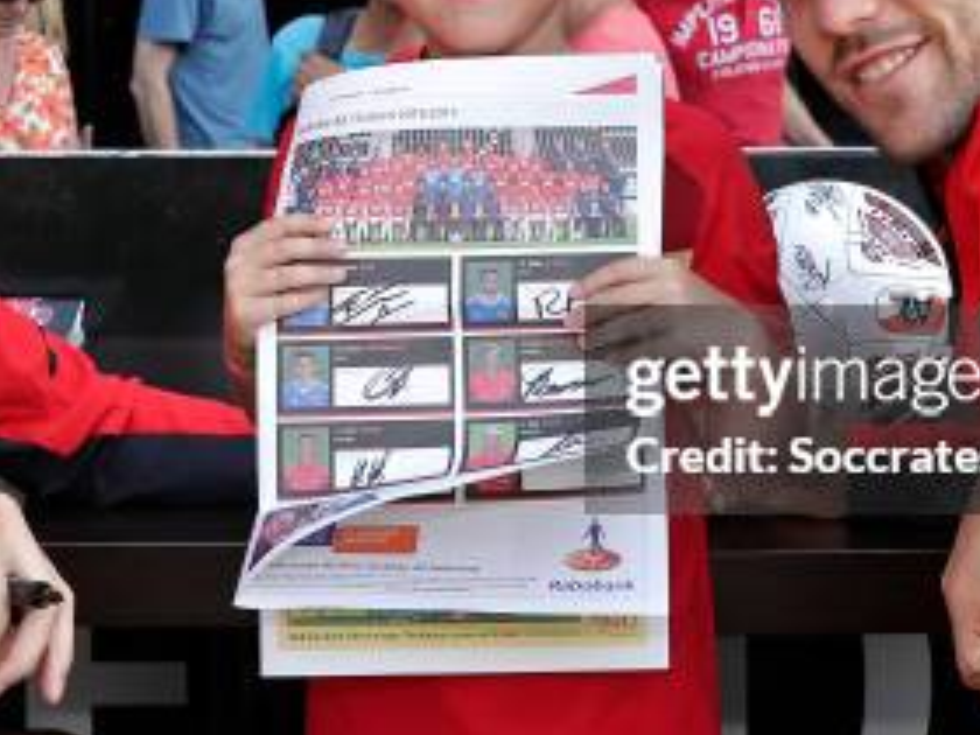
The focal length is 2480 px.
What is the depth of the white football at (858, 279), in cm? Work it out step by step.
Edge pixels: (778, 269), (949, 269)
True span ≈ 16.7 cm
Span in pixels = 949 − 778 = 171 px
Depth = focal length × true span ÷ span in pixels = 2480 × 16.7 ÷ 171 = 242.2 cm
